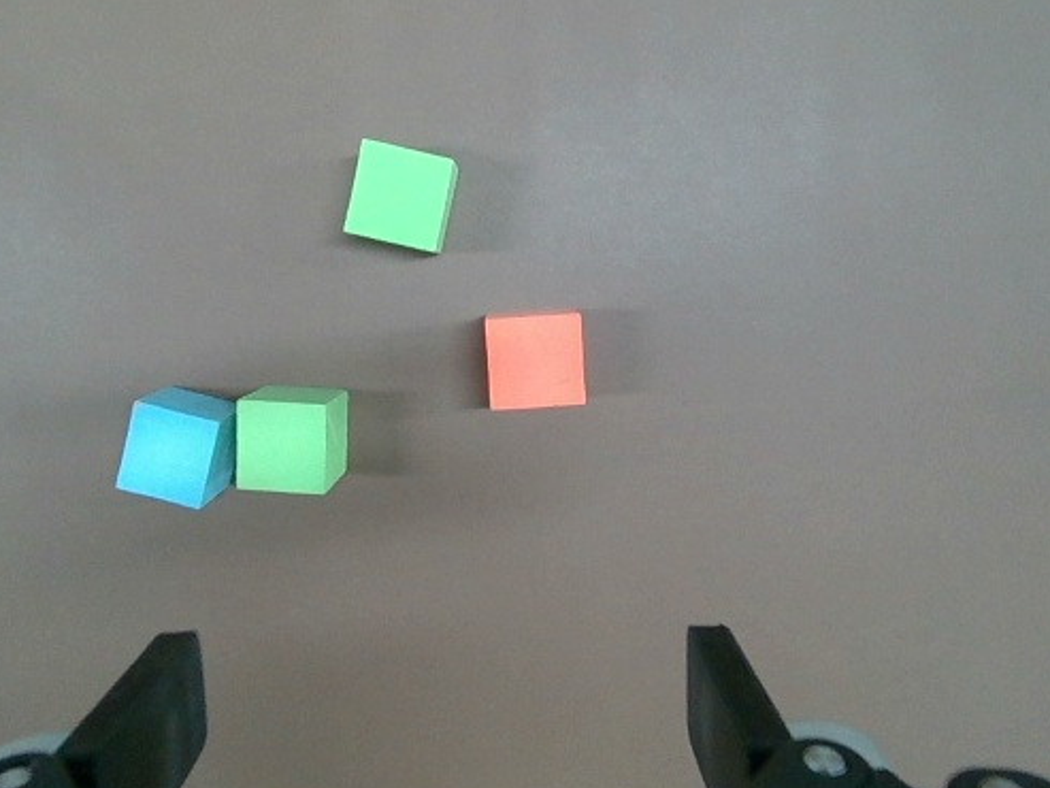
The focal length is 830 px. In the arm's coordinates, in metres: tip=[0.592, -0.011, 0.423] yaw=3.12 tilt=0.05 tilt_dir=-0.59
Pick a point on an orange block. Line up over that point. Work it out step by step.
Orange block: at (535, 358)
Spot straight below the gripper: (503, 382)
Error right in the image ≈ 0.021 m
Error up in the image ≈ 0.014 m
Image right, in the arm's axes = (cos(yaw), sin(yaw)) = (cos(3.12), sin(3.12)) = (-1.000, 0.022)
Image up, in the arm's axes = (-sin(yaw), cos(yaw)) = (-0.022, -1.000)
Move = error right × image right + error up × image up = 0.021 × (-1.000, 0.022) + 0.014 × (-0.022, -1.000) = (-0.021, -0.014) m
Goal = tip + move = (0.592, -0.011) + (-0.021, -0.014) = (0.571, -0.025) m
Length of the move = √((-0.021)² + (-0.014)²) = 0.025 m
Lined up already (within 0.02 m)? 0.025 ≥ 0.02, so no
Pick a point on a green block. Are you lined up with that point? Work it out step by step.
Green block: at (290, 427)
Spot straight below the gripper: (503, 382)
Error right in the image ≈ -0.138 m
Error up in the image ≈ -0.028 m
Image right, in the arm's axes = (cos(yaw), sin(yaw)) = (cos(3.12), sin(3.12)) = (-1.000, 0.022)
Image up, in the arm's axes = (-sin(yaw), cos(yaw)) = (-0.022, -1.000)
Move = error right × image right + error up × image up = -0.138 × (-1.000, 0.022) + (-0.028) × (-0.022, -1.000) = (0.139, 0.025) m
Goal = tip + move = (0.592, -0.011) + (0.139, 0.025) = (0.731, 0.014) m
Length of the move = √(0.139² + 0.025²) = 0.141 m
Lined up (within 0.02 m)? 0.141 ≥ 0.02, so no
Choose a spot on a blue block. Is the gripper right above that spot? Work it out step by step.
Blue block: at (182, 431)
Spot straight below the gripper: (503, 382)
Error right in the image ≈ -0.210 m
Error up in the image ≈ -0.032 m
Image right, in the arm's axes = (cos(yaw), sin(yaw)) = (cos(3.12), sin(3.12)) = (-1.000, 0.022)
Image up, in the arm's axes = (-sin(yaw), cos(yaw)) = (-0.022, -1.000)
Move = error right × image right + error up × image up = -0.210 × (-1.000, 0.022) + (-0.032) × (-0.022, -1.000) = (0.211, 0.027) m
Goal = tip + move = (0.592, -0.011) + (0.211, 0.027) = (0.803, 0.016) m
Length of the move = √(0.211² + 0.027²) = 0.213 m
Lined up (within 0.02 m)? 0.213 ≥ 0.02, so no
